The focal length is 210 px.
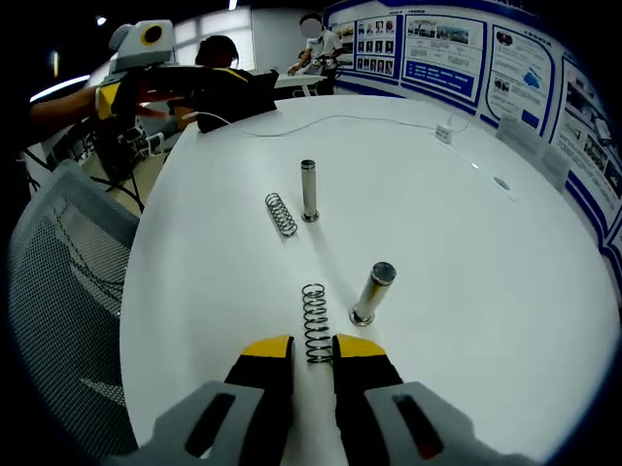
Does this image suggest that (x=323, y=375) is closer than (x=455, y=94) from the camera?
Yes

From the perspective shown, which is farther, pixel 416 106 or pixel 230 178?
pixel 416 106

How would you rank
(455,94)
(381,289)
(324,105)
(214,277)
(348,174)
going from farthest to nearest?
(455,94), (324,105), (348,174), (214,277), (381,289)

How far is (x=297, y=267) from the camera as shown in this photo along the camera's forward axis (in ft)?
0.517

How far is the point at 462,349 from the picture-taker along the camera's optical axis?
0.105 m

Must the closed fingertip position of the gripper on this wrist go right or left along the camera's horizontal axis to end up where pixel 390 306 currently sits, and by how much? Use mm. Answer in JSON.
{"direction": "right", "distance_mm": 50}

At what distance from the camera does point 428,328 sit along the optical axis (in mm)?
120

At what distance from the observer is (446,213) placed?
199 millimetres

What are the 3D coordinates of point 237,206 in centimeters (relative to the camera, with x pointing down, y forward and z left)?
(-3.7, 20.9, 8.3)

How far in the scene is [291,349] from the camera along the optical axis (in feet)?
0.331

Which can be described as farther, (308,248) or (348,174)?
(348,174)

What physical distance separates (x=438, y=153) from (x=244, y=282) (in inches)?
15.07

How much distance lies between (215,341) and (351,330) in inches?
3.67

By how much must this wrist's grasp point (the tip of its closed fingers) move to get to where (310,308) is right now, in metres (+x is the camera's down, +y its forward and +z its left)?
(-0.015, 0.010, 0.007)

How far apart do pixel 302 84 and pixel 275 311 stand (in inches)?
86.44

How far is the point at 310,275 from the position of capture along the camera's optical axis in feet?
0.501

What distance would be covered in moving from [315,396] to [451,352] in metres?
0.098

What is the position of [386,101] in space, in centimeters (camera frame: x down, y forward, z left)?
(-54.2, 62.8, -27.9)

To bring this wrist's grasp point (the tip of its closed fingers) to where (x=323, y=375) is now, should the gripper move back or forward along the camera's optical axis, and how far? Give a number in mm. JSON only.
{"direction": "back", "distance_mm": 20}

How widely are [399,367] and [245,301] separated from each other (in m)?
0.116

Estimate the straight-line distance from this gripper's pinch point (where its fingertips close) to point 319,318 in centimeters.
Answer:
1.0

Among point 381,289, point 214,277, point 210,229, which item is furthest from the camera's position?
point 210,229

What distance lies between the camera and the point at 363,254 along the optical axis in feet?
0.539

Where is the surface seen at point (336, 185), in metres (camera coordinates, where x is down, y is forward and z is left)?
(-0.063, 0.228, -0.025)

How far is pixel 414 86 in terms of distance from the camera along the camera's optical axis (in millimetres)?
1795

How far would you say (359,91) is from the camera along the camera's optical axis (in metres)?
2.838

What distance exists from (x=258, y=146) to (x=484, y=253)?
0.361 meters
